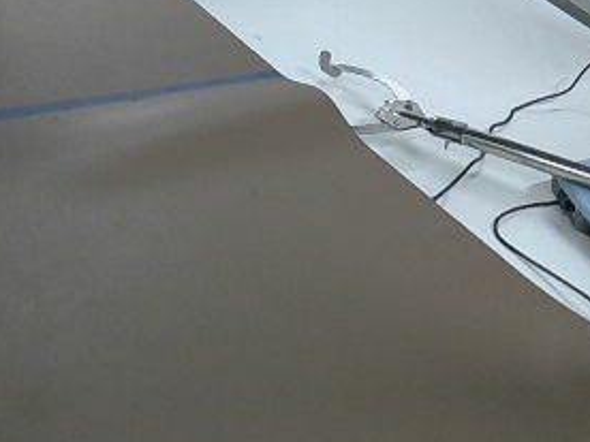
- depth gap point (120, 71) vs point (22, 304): 8.2 inches
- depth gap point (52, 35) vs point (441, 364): 7.8 inches
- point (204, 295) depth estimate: 21.4 inches
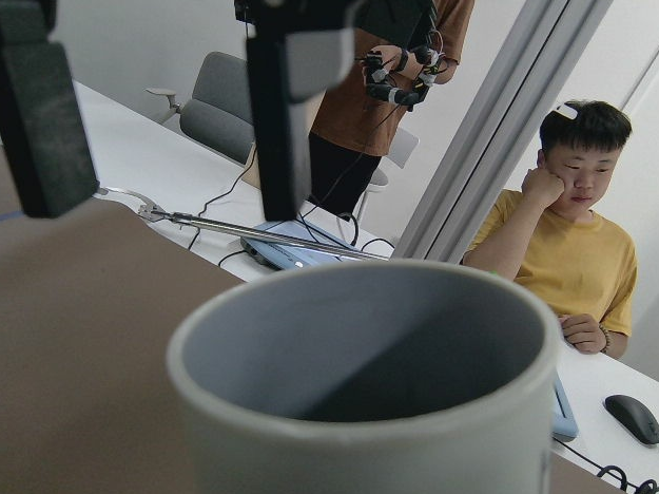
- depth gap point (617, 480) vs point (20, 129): 20.8 inches
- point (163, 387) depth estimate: 15.3 inches
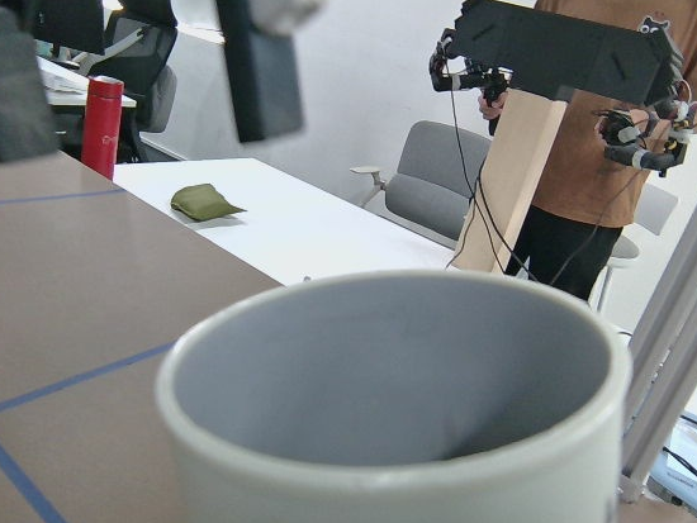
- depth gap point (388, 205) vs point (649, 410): 79.5 inches
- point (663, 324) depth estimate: 19.4 inches
